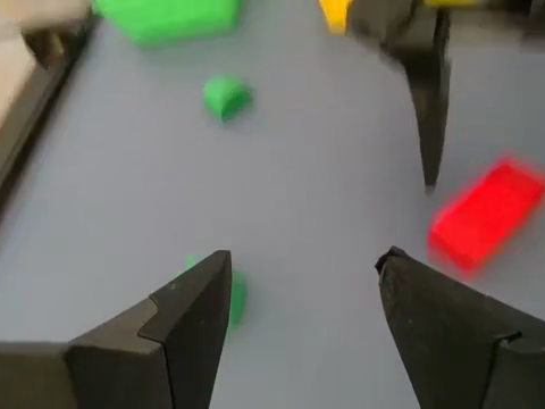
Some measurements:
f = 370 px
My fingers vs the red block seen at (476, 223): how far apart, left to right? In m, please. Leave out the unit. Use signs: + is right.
+0.094

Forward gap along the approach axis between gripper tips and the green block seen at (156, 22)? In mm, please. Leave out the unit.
341

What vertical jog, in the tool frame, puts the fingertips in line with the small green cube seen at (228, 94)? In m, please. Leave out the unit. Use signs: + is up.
+0.040

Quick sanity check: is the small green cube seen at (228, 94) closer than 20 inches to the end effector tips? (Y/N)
Y

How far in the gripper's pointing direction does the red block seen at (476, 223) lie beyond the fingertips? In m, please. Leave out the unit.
0.077

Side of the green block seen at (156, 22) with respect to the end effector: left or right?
left

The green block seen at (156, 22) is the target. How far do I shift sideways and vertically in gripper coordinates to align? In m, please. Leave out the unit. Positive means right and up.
[-0.135, +0.110]

